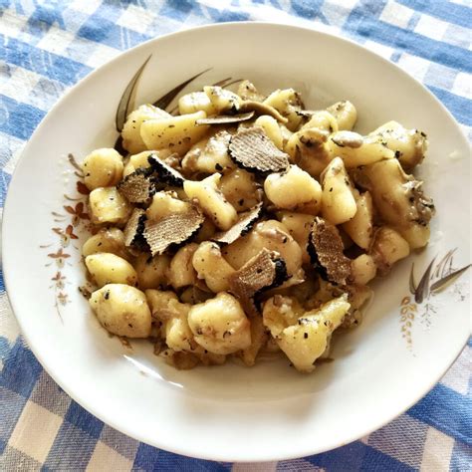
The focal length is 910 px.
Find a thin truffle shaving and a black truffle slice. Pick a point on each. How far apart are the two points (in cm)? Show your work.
Thin truffle shaving: at (328, 252), depth ≈ 43.8 cm
Black truffle slice: at (258, 278), depth ≈ 42.6 cm
Offset in the image plane ≈ 3.6 cm
Depth offset = 43.8 − 42.6 = 1.2 cm
Distance = √(offset in the image plane² + depth offset²) = √(3.6² + 1.2²) = 3.8 cm
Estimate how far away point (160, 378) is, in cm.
43.8
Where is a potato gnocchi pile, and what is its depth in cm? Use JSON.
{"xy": [247, 224], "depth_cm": 44.3}
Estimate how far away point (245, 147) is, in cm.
46.0
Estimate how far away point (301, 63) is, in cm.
52.1
